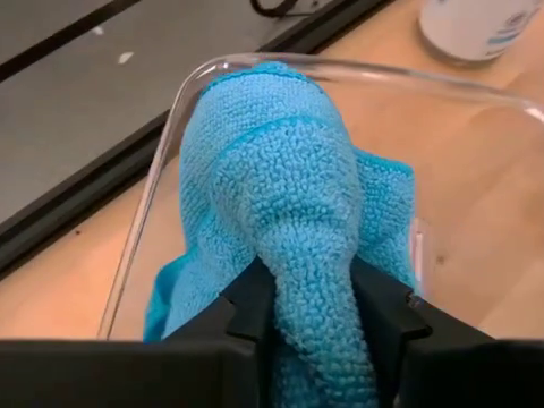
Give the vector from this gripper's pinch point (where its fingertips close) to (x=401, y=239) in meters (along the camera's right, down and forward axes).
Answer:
(0.029, -0.009, 0.002)

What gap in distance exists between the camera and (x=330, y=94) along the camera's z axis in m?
0.28

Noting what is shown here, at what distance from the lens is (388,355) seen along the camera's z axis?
0.07 meters

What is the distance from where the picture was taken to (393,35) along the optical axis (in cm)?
30.1

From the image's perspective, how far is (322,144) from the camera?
0.10 meters

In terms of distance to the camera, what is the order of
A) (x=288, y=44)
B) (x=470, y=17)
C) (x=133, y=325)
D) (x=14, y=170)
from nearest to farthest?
(x=133, y=325) < (x=470, y=17) < (x=288, y=44) < (x=14, y=170)

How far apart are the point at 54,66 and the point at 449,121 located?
134.6 centimetres

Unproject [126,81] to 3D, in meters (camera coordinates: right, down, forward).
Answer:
(-0.474, -0.400, 1.194)

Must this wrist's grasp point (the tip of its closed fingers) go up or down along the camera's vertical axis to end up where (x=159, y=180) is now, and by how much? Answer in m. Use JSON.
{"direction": "up", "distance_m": 0.036}

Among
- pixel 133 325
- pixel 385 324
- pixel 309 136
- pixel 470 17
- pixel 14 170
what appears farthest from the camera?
pixel 14 170

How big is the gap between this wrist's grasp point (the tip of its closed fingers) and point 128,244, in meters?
0.16

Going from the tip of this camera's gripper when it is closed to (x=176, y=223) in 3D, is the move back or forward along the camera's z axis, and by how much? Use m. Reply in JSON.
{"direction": "forward", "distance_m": 0.130}

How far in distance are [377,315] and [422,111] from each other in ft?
0.79

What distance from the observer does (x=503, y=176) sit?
256 mm

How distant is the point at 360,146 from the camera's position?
0.26 metres

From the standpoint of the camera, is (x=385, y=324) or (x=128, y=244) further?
(x=128, y=244)

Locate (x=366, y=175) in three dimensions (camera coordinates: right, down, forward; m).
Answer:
(0.029, -0.009, 0.113)

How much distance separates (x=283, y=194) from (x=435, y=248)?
0.18 metres

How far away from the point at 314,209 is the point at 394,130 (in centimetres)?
20.3

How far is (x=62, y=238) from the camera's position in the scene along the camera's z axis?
23.8 cm

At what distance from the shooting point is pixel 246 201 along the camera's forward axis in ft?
0.30

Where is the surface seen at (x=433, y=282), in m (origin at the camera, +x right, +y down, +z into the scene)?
(0.101, 0.049, 0.228)

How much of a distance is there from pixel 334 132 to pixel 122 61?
130.8 cm

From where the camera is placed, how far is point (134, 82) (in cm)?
119.1

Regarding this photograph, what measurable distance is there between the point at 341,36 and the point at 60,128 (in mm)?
1120

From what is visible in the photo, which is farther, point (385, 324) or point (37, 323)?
point (37, 323)

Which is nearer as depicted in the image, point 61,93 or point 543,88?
point 543,88
